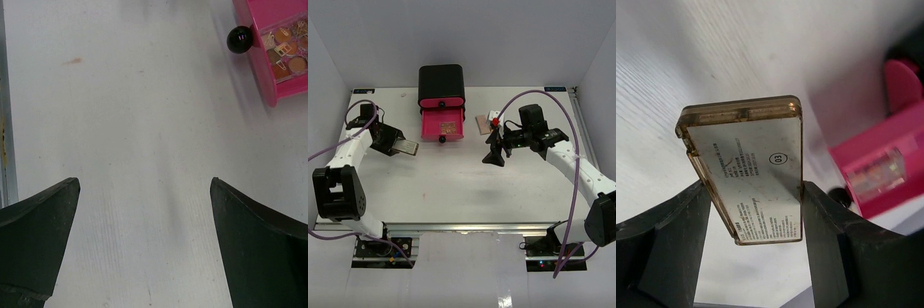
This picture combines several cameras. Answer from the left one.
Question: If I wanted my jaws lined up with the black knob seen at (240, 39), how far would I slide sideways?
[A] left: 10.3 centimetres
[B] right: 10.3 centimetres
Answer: B

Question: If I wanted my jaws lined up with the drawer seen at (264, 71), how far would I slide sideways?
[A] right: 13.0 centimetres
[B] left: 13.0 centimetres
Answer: A

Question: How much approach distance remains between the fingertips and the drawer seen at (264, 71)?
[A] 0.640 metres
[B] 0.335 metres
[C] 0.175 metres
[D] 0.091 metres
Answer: C

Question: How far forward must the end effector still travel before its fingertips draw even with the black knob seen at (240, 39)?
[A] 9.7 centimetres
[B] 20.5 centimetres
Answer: B

